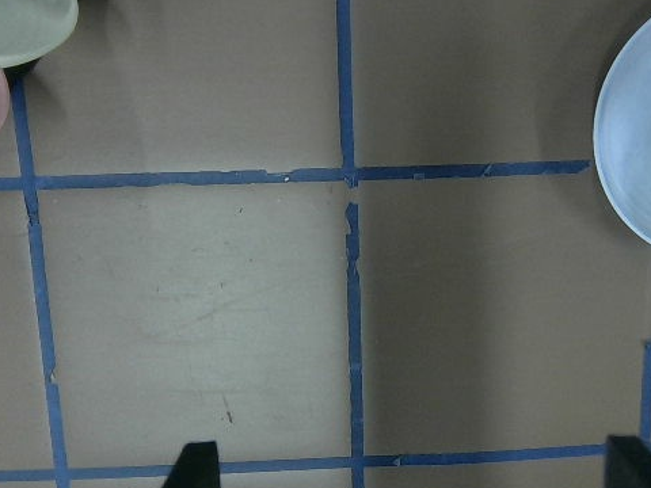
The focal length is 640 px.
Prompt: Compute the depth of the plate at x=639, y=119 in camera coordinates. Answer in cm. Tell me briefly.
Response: I'd estimate 46.2 cm.

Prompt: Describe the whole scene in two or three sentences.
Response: A tan or brownish flat surface is divided into a grid by strips of worn blue tape. Parts of rounded, pale objects show at the upper left and the right edge, and two dark gripper tips poke in at the bottom. Most of the surface between the tape lines is empty, apart from small marks and scuffs.

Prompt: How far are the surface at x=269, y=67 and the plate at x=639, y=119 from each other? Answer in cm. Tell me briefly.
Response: Around 28.0 cm, point to point.

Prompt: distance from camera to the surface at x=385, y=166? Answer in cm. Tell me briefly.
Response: I'd say 47.9 cm.

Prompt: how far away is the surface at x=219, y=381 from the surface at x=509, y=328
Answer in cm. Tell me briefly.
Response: Around 23.9 cm, point to point.

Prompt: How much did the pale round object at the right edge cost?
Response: The photo can't tell us what it cost.

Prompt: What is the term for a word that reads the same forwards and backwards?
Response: A word that reads the same in both directions is called a palindrome.

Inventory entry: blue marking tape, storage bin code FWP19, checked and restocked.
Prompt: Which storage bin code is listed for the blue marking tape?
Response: FWP19

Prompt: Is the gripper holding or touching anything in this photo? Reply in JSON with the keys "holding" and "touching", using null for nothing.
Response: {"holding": null, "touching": null}

